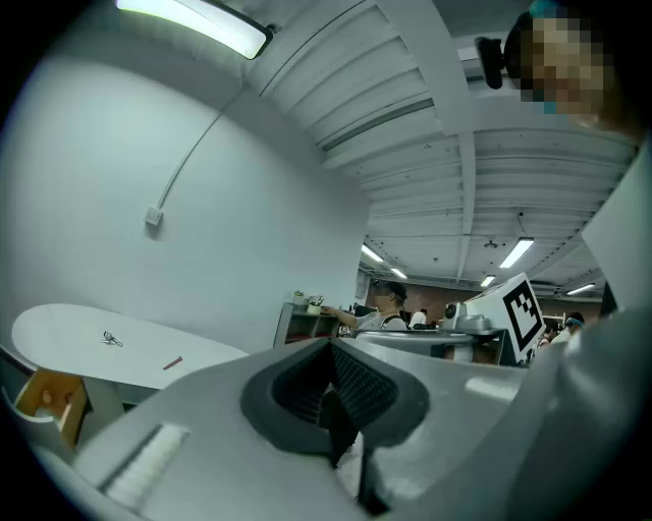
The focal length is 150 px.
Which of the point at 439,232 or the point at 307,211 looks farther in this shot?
the point at 439,232

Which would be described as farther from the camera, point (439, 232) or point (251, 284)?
point (439, 232)

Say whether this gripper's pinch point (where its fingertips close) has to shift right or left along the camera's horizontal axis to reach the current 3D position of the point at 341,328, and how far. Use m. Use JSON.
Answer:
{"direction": "right", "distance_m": 0.140}

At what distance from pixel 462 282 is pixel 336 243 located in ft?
13.392

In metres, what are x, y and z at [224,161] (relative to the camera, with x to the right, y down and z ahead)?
(-0.675, -0.674, 0.792)

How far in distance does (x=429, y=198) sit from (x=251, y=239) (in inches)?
79.98

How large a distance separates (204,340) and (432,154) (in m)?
2.234

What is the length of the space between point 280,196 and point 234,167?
1.308 ft

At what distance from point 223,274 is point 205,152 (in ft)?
2.639

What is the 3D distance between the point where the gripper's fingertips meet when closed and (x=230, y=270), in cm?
102.4

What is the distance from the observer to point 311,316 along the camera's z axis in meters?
1.340

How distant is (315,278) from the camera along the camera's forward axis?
1.436 metres

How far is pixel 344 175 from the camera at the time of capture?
5.431 feet

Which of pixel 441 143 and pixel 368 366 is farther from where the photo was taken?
pixel 441 143

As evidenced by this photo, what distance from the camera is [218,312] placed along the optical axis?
33.64 inches

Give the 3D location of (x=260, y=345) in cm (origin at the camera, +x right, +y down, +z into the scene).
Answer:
(-52.5, 64.7, 106.9)

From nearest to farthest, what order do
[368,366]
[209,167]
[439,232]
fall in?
[368,366]
[209,167]
[439,232]

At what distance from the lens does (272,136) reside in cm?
99.8

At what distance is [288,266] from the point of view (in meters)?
1.228

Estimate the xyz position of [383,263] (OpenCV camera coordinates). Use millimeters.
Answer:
(1332, -6, 3515)

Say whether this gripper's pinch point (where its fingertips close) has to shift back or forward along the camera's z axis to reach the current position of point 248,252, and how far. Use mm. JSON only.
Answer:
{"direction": "forward", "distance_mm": 877}

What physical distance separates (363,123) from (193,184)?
1340mm

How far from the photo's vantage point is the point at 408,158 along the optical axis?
1225 mm

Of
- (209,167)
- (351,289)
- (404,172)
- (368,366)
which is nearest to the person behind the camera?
(368,366)

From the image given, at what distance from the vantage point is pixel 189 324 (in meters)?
0.721

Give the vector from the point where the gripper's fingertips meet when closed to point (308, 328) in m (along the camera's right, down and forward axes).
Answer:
(-0.184, 0.547, 1.241)

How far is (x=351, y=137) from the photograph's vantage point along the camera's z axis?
117.4 cm
